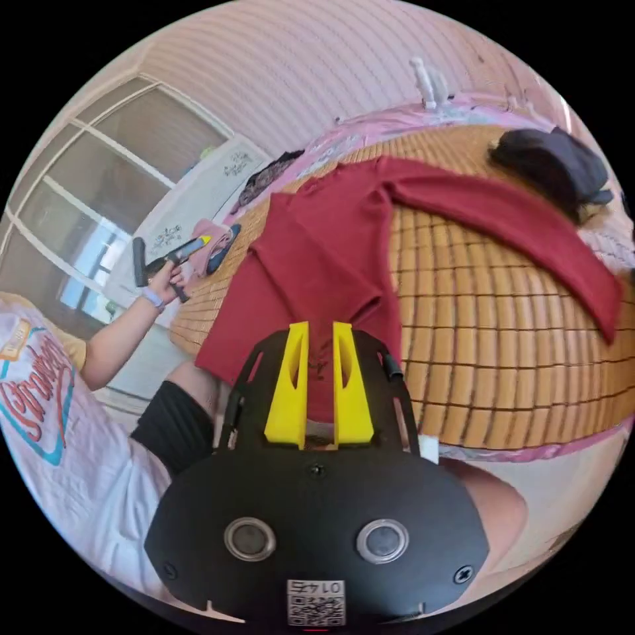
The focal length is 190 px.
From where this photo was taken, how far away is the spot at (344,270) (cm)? 26.6 cm or so.
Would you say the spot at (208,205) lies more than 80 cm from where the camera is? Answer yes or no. yes
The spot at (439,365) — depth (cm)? That's 16.6 cm.
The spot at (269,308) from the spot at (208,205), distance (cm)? That's roughly 134.3 cm.
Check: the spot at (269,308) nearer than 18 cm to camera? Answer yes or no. no
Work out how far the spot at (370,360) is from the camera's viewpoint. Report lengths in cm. About 8.7 cm from the camera.
